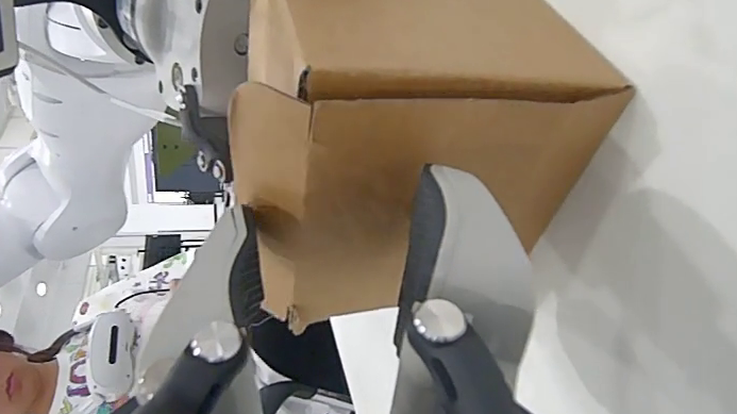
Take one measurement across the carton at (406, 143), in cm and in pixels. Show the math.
Real size ≈ 9.5 cm
Edges: (229, 122), (586, 166)
Apparent size = √((586 − 229)² + (166 − 122)²) = 360 px
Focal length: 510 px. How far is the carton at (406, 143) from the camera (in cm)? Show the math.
Distance from the camera = focal length × real size ÷ apparent size = 510 × 9.5 ÷ 360 = 13.5 cm
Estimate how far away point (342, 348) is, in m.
0.411
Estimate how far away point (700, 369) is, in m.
0.105
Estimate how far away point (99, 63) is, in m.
0.318
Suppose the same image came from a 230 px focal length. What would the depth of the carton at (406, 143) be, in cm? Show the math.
Distance from the camera = focal length × real size ÷ apparent size = 230 × 9.5 ÷ 360 = 6.1 cm
